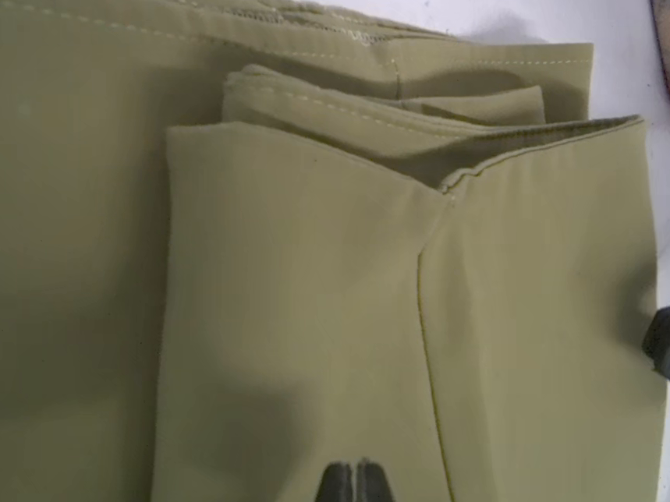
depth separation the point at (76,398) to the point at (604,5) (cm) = 18.1
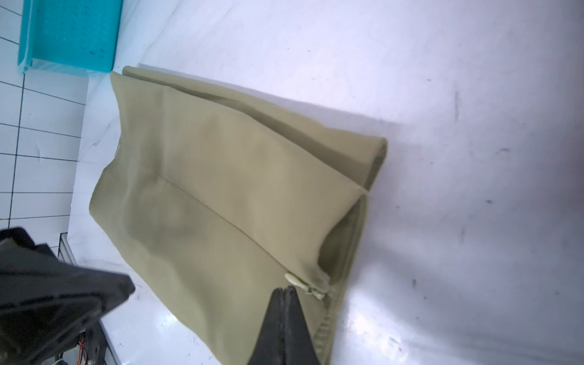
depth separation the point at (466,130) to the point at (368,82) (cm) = 2.6
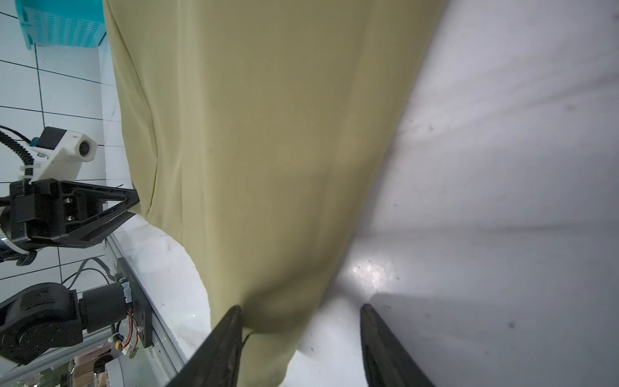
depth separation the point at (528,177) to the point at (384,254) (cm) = 2.9
